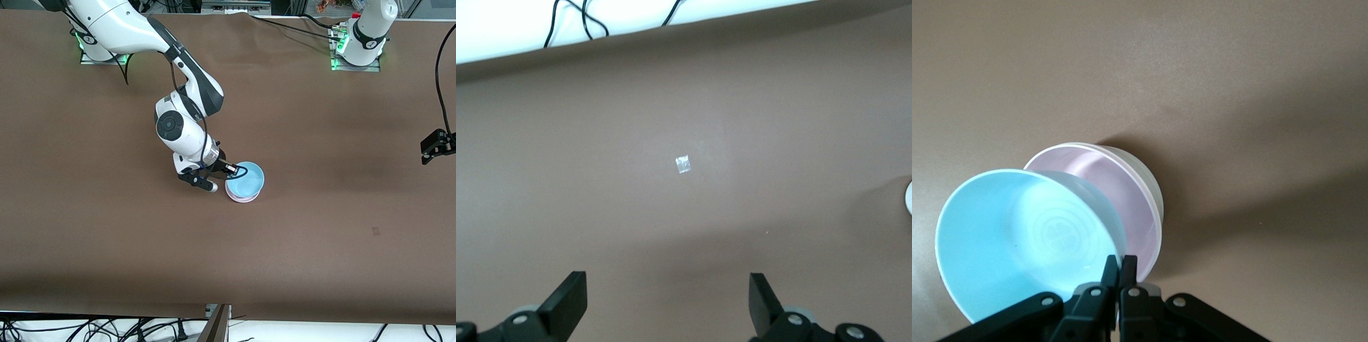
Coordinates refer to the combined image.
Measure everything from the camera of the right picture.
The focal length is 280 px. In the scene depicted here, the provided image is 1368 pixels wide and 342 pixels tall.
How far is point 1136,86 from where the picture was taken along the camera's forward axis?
0.212m

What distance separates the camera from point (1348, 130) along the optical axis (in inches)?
6.70

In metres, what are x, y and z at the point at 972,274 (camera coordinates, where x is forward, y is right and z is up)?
(0.170, -0.105, -0.064)

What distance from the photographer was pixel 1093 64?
220 mm

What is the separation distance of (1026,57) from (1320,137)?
239 mm

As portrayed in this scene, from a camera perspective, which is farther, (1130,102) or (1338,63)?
(1130,102)

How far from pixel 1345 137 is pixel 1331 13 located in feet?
0.242

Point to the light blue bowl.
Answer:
(1020,235)

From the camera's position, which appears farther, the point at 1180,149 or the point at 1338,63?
the point at 1180,149

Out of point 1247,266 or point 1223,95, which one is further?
point 1247,266

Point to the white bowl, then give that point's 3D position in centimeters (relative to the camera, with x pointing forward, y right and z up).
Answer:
[1154,186], at (21.1, 1.0, -1.1)

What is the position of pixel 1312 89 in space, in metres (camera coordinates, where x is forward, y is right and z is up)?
(0.172, 0.107, 0.052)

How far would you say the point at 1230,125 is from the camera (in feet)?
0.638

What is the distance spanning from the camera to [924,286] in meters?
0.399

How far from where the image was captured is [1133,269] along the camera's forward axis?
0.141 metres

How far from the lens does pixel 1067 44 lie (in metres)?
0.223

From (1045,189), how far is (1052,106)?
9.3 cm

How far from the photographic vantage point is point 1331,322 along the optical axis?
20.4 cm

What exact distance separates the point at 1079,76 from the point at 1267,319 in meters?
0.251

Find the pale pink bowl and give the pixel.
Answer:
(1126, 188)
